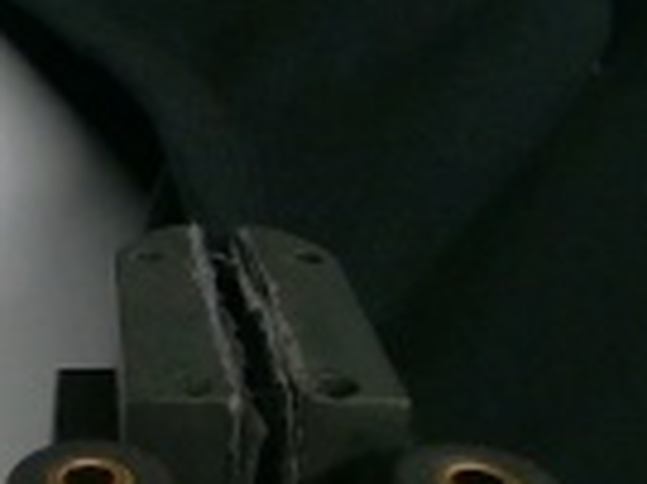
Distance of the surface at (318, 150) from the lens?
21.8 cm, roughly.
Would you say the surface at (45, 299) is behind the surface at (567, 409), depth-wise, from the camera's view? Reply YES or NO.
NO
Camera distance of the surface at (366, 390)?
Somewhere near 8.1 cm.
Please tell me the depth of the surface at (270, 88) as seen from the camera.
Maybe 22.3 cm.
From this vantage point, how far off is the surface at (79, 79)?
It's 24.1 cm away.
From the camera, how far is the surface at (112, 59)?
About 22.3 cm from the camera.
